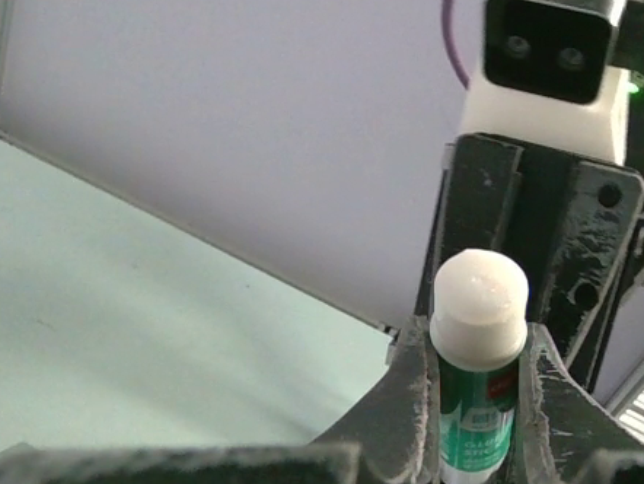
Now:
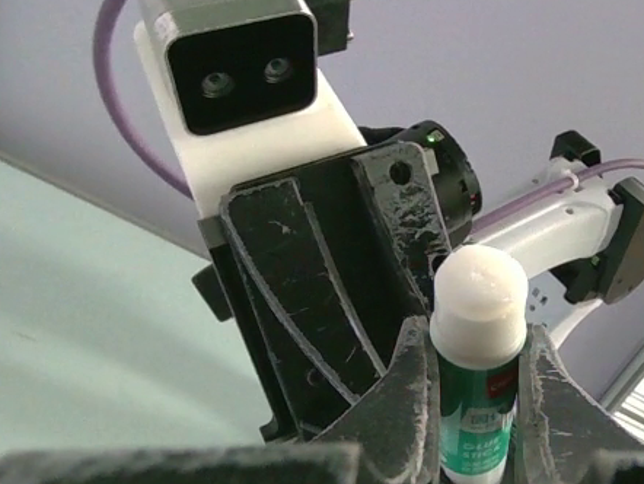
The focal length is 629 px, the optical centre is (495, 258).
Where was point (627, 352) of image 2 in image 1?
[640, 349]
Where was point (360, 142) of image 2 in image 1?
moved
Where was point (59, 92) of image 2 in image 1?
[79, 83]
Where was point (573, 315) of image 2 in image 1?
hidden
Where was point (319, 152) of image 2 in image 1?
moved
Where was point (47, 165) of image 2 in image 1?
[67, 155]
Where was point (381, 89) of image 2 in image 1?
[396, 83]
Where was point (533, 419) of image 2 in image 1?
on the gripper
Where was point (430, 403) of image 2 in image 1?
on the gripper
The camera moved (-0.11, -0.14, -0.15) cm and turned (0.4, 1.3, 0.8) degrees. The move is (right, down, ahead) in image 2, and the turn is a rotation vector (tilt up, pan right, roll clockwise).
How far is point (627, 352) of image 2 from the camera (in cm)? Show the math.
Match in image 1: (640, 349)
Lens distortion: small
Without the rotation = (640, 349) rotated by (-0.4, -1.3, -0.8) degrees = (626, 351)
Parallax in x = 626 - 627 = -1 px, too small to triangulate
Depth ≈ 97.1 cm
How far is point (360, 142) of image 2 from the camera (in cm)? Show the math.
Match in image 1: it moved, so can't triangulate
Depth ≈ 21.6 cm
